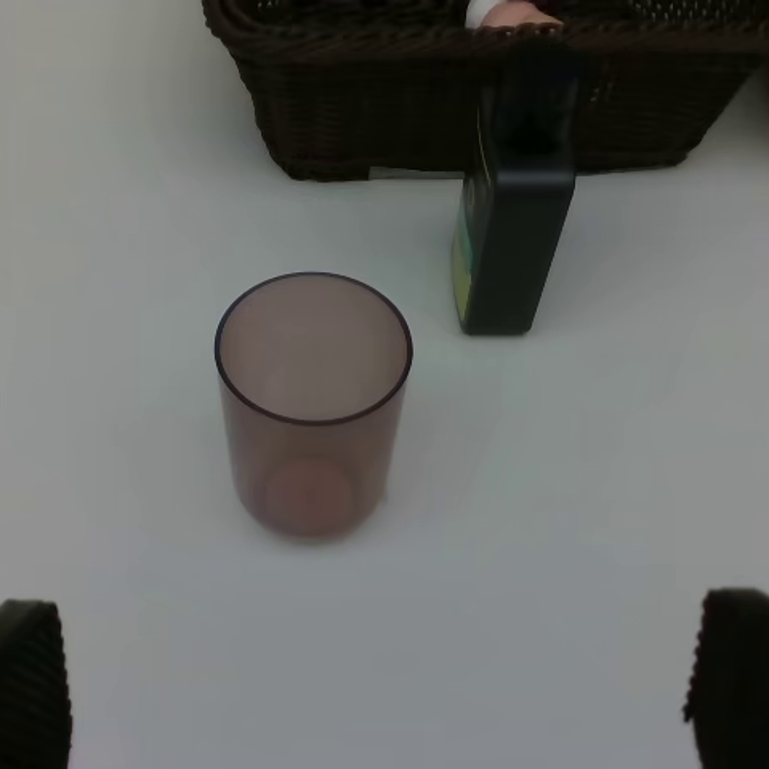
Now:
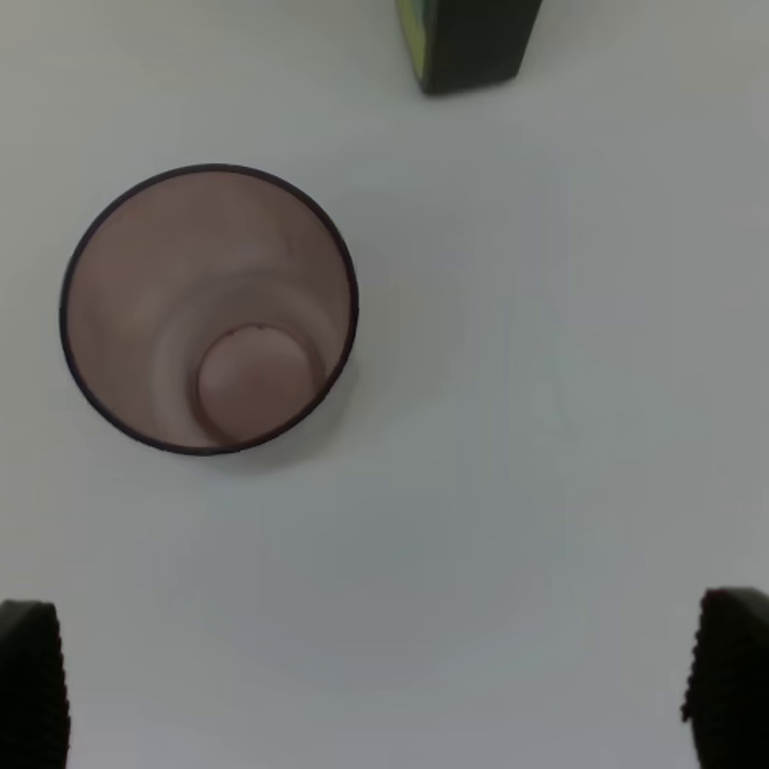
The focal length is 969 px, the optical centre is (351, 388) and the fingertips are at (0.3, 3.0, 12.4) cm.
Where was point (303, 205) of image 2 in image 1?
[395, 318]
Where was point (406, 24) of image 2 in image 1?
[456, 282]
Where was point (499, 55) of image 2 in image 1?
[518, 306]
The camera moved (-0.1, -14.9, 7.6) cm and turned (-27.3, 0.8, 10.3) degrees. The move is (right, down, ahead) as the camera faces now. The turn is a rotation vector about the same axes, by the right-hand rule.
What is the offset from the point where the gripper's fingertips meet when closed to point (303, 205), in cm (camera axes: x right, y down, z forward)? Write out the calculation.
Same point in image 1: (395, 318)
Lens distortion: small
Corrected for the turn = (395, 318) rotated by (27.3, -0.8, -10.3) degrees = (325, -208)
Shift in y = -208 - 205 = -413 px
Pixels from centre = -208 - 388 = -596 px
Depth = (focal length * move down - pixels from centre * move ahead) / shift = (969 * (-14.9) - (-596) * 7.6) / (-413) = (-14438.1 - (-4529.6)) / (-413) = -9908.5 / (-413) = 24.0 cm
Right of the camera = (x - centre x) * depth / focal length = (303 - 351) * 24.0 / 969 = -1.2 cm
Down from the camera = (y - centre y) * depth / focal length = (205 - 388) * 24.0 / 969 = -4.5 cm
Offset = (right, down, depth) - fingertips = (-1.2, -4.5, 24.0) - (0.3, 3.0, 12.4) = (-1.5, -7.5, 11.6) cm
Between the fingers? no
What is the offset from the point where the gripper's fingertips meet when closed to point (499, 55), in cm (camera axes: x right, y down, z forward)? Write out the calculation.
Same point in image 1: (518, 306)
Lens distortion: small
Corrected for the turn = (518, 306) rotated by (27.3, -0.8, -10.3) degrees = (466, -253)
Shift in y = -253 - 55 = -308 px
Pixels from centre = -253 - 388 = -641 px
Depth = (focal length * move down - pixels from centre * move ahead) / shift = (969 * (-14.9) - (-641) * 7.6) / (-308) = (-14438.1 - (-4871.6)) / (-308) = -9566.5 / (-308) = 31.1 cm
Right of the camera = (x - centre x) * depth / focal length = (499 - 351) * 31.1 / 969 = 4.8 cm
Down from the camera = (y - centre y) * depth / focal length = (55 - 388) * 31.1 / 969 = -10.7 cm
Offset = (right, down, depth) - fingertips = (4.8, -10.7, 31.1) - (0.3, 3.0, 12.4) = (4.5, -13.7, 18.7) cm
Between the fingers? no
